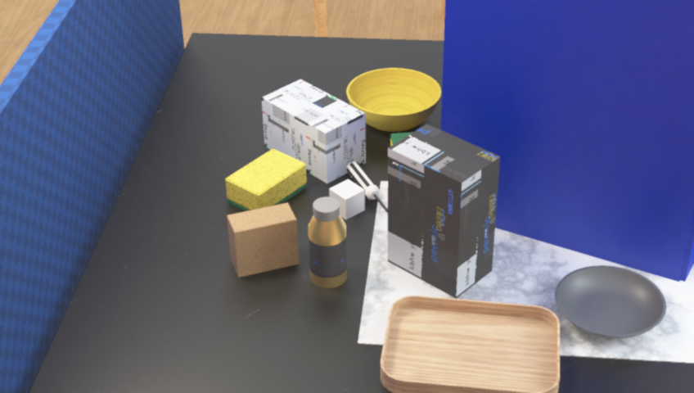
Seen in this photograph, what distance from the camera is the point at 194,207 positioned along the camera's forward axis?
57.96 inches

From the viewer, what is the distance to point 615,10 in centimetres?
119.5

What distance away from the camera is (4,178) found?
1163 mm

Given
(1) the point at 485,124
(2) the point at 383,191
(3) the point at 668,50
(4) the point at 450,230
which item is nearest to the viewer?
(3) the point at 668,50

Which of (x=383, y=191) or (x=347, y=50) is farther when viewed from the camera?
(x=347, y=50)

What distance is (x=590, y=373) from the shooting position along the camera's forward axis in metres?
1.214

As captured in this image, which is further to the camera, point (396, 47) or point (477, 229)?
point (396, 47)

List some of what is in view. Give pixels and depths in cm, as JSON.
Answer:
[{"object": "sponge", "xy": [266, 182], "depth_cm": 144.9}, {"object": "bowl", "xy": [394, 97], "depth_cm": 166.8}]

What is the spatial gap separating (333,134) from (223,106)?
26.5 centimetres

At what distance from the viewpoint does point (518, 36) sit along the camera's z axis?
4.156 feet

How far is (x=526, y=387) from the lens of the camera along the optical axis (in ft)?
3.912

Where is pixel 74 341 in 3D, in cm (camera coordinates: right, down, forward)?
(-30.0, 15.9, 126.9)

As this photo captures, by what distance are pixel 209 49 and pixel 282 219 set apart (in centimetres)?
57.3

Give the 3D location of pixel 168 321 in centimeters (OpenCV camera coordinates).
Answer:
(-20.1, 14.0, 129.3)

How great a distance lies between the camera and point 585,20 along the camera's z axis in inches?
47.91

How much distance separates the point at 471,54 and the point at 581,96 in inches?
5.25

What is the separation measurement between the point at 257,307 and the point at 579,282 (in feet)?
1.206

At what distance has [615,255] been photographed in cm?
135.6
